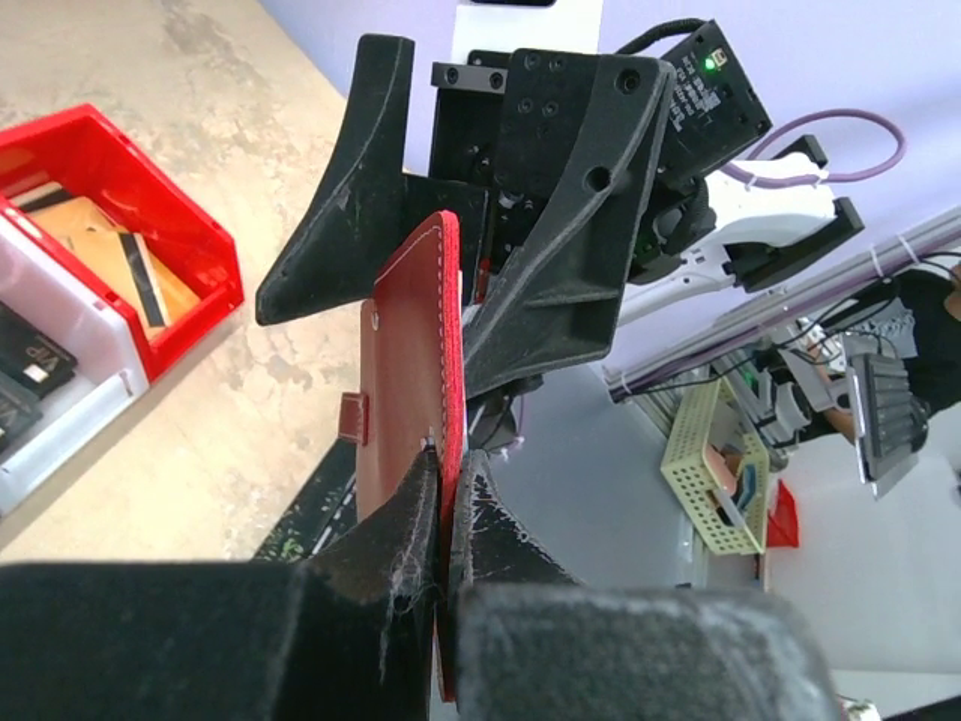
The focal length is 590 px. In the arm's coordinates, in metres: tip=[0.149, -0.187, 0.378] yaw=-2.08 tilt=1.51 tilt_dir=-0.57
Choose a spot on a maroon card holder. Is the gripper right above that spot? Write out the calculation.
Maroon card holder: at (419, 322)
Going straight down, the gripper lands at: (78, 667)
Offset right in the image ≈ -0.022 m, ignoring height (the point only appears right of the landing spot because of the viewpoint)
Offset up in the image ≈ 0.028 m
Image right, in the arm's axes = (cos(yaw), sin(yaw)) = (cos(-2.08), sin(-2.08)) = (-0.487, -0.873)
Image up, in the arm's axes = (-sin(yaw), cos(yaw)) = (0.873, -0.487)
Move = offset right · image right + offset up · image up = -0.022 · (-0.487, -0.873) + 0.028 · (0.873, -0.487) = (0.035, 0.006) m
New position = tip + move = (0.149, -0.187) + (0.035, 0.006) = (0.184, -0.181) m
Distance to move = √(0.035² + 0.006²) = 0.036 m
Lined up (within 0.02 m)? 0.036 ≥ 0.02, so no
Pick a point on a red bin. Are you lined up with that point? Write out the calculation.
Red bin: at (192, 287)
Going straight down, the gripper lands at: (78, 667)
Offset right in the image ≈ -0.025 m, ignoring height (the point only appears right of the landing spot because of the viewpoint)
Offset up in the image ≈ 0.293 m
Image right, in the arm's axes = (cos(yaw), sin(yaw)) = (cos(-2.08), sin(-2.08)) = (-0.487, -0.873)
Image up, in the arm's axes = (-sin(yaw), cos(yaw)) = (0.873, -0.487)
Move = offset right · image right + offset up · image up = -0.025 · (-0.487, -0.873) + 0.293 · (0.873, -0.487) = (0.268, -0.121) m
New position = tip + move = (0.149, -0.187) + (0.268, -0.121) = (0.417, -0.308) m
Distance to move = √(0.268² + (-0.121)²) = 0.294 m
Lined up (within 0.02 m)? 0.294 ≥ 0.02, so no
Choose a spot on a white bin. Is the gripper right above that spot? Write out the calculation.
White bin: at (77, 383)
Going straight down, the gripper lands at: (78, 667)
Offset right in the image ≈ -0.070 m
Offset up in the image ≈ 0.171 m
Image right, in the arm's axes = (cos(yaw), sin(yaw)) = (cos(-2.08), sin(-2.08)) = (-0.487, -0.873)
Image up, in the arm's axes = (-sin(yaw), cos(yaw)) = (0.873, -0.487)
Move = offset right · image right + offset up · image up = -0.070 · (-0.487, -0.873) + 0.171 · (0.873, -0.487) = (0.183, -0.022) m
New position = tip + move = (0.149, -0.187) + (0.183, -0.022) = (0.332, -0.209) m
Distance to move = √(0.183² + (-0.022)²) = 0.184 m
Lined up (within 0.02 m)? 0.184 ≥ 0.02, so no
